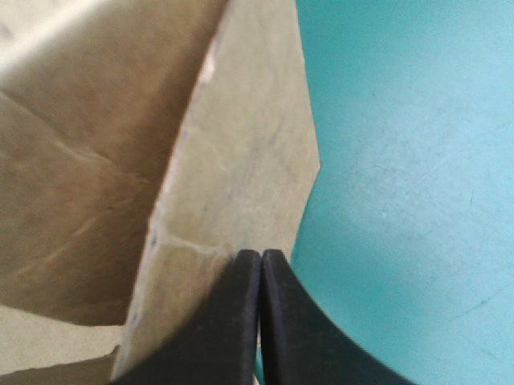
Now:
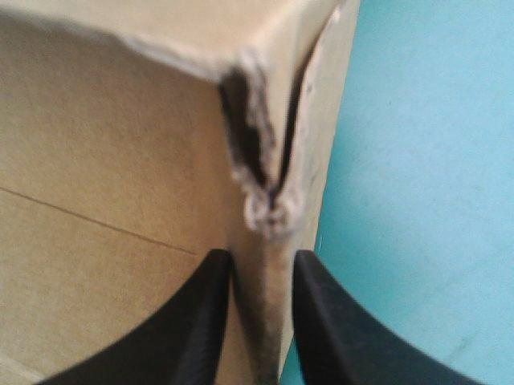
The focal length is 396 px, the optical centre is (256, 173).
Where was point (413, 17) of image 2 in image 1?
out of view
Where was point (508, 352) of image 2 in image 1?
out of view
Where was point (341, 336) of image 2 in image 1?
on the gripper
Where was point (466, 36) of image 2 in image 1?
out of view
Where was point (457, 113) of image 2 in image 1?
out of view
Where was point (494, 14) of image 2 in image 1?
out of view
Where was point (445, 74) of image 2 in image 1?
out of view
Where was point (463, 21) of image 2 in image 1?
out of view
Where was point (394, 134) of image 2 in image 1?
out of view
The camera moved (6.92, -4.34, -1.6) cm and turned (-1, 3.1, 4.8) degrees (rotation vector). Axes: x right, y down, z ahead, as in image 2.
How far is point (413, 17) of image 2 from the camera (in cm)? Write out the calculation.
Match in image 1: out of view, so can't triangulate
Estimated depth ≈ 24.2 cm
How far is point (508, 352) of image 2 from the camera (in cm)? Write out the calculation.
Match in image 1: out of view, so can't triangulate
Estimated depth ≈ 22.0 cm
